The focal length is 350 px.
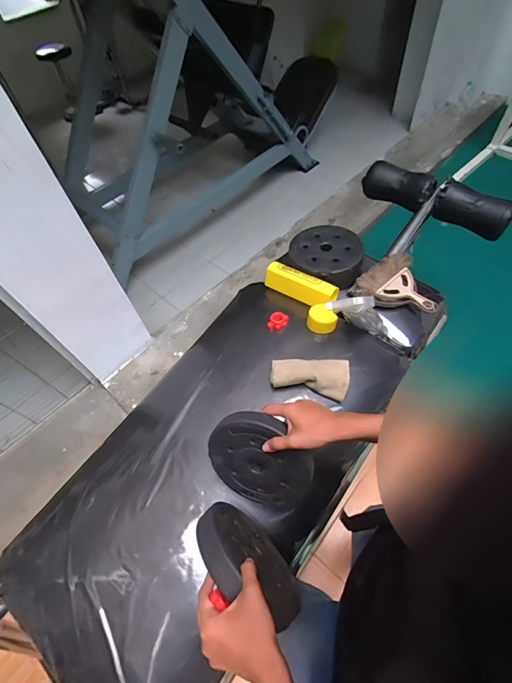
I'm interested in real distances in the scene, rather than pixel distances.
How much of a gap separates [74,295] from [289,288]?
29.08 inches

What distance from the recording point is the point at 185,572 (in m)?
0.59

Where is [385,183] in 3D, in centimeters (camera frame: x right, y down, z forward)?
(44.1, -54.0, 118.6)

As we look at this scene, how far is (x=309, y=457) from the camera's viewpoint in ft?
1.72

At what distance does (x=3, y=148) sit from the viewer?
31.89 inches

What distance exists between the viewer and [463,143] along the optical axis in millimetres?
1904

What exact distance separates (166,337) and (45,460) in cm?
66.6

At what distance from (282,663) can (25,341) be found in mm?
2323

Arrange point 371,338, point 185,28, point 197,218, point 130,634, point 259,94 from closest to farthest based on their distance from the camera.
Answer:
point 130,634, point 371,338, point 185,28, point 259,94, point 197,218

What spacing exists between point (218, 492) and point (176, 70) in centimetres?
190.6

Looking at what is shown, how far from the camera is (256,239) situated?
2266 mm

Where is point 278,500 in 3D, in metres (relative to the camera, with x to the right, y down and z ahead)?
(0.036, 0.259, 0.564)

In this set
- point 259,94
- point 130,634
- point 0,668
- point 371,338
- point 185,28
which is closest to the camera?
point 130,634

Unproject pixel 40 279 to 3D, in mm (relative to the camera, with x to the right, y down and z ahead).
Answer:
(-637, -184, 1024)

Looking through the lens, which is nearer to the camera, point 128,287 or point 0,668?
point 0,668

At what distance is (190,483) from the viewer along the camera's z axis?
65.0 centimetres

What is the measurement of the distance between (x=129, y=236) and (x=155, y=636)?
1.73 meters

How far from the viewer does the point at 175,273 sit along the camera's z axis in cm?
216.9

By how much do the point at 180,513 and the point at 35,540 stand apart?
29.1 cm

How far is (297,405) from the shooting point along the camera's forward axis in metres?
0.51

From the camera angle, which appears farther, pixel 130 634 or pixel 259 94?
pixel 259 94

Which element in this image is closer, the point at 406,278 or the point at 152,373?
the point at 406,278

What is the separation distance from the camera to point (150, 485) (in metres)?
0.65
